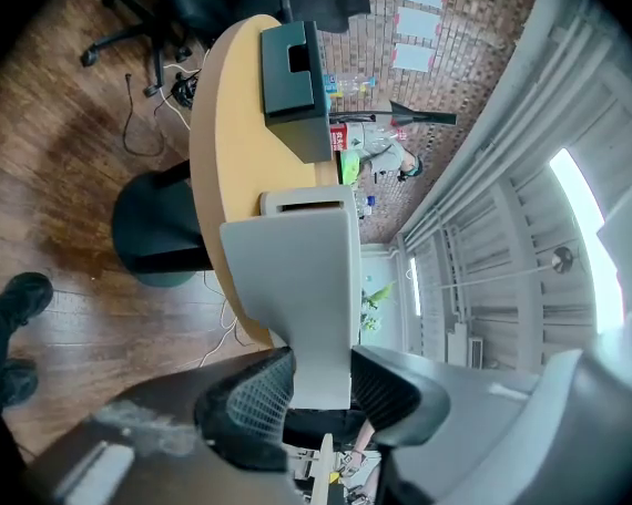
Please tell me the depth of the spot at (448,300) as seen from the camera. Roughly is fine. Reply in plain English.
Measured from the camera, the spot at (448,300) is 2.28 m away.
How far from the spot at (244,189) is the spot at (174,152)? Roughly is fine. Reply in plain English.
The distance of the spot at (174,152) from the spot at (244,189) is about 1.05 m.
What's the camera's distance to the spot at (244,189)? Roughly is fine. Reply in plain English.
The estimated depth of the spot at (244,189) from the camera is 0.12 m.
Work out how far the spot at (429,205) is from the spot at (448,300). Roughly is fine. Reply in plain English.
A straight line from the spot at (429,205) to the spot at (448,300) would be 1.65 m long.
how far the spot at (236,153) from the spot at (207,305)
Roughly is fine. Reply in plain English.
The vector from the spot at (236,153) to the spot at (207,305) has a length of 1.06 m.
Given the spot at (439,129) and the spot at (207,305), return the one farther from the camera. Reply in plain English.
Between the spot at (207,305) and the spot at (439,129), the one that lies farther from the camera is the spot at (439,129).
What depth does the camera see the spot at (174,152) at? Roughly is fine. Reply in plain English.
The depth of the spot at (174,152) is 0.68 m.
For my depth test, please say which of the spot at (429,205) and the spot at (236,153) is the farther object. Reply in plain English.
Between the spot at (429,205) and the spot at (236,153), the one lying at greater depth is the spot at (429,205).
